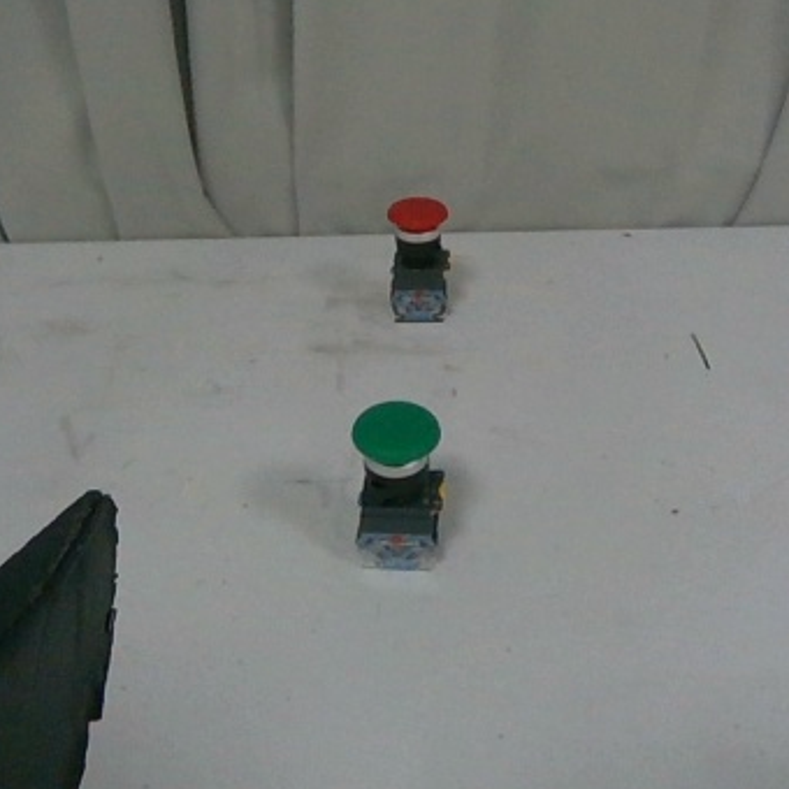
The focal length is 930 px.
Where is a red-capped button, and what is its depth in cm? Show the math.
Pixel: (416, 216)
Edges: (388, 215), (446, 215)
Size in the image = 446 − 388 = 58 px
Actual size ≈ 3.6 cm
Depth = focal length × actual size / size in the image = 930 × 3.6 / 58 = 57.7 cm
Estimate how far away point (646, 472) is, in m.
0.478
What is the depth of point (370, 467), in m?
0.394
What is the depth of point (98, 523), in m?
0.094
